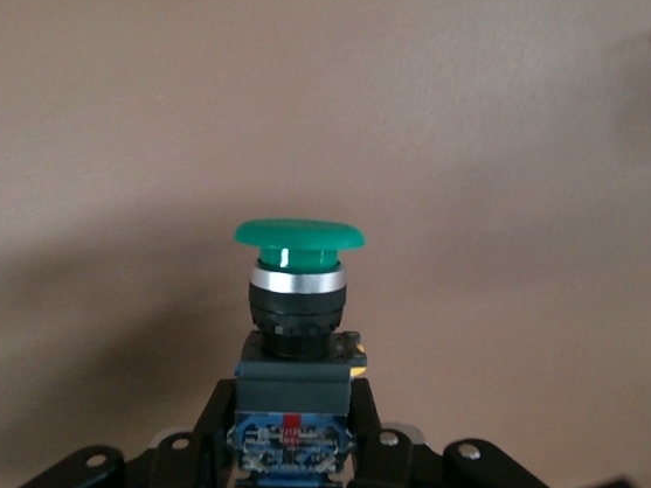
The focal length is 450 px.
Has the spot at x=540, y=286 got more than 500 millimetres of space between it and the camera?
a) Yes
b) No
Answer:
b
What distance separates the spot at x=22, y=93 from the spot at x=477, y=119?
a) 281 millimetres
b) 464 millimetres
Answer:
a
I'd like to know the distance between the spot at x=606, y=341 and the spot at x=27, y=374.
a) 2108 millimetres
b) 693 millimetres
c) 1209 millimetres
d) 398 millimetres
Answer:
d
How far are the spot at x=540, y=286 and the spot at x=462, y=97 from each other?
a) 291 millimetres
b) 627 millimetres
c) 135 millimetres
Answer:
c
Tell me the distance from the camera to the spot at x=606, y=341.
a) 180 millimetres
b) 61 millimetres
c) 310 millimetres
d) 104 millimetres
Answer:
c
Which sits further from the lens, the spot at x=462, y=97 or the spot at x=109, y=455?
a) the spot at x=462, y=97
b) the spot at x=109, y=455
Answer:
a
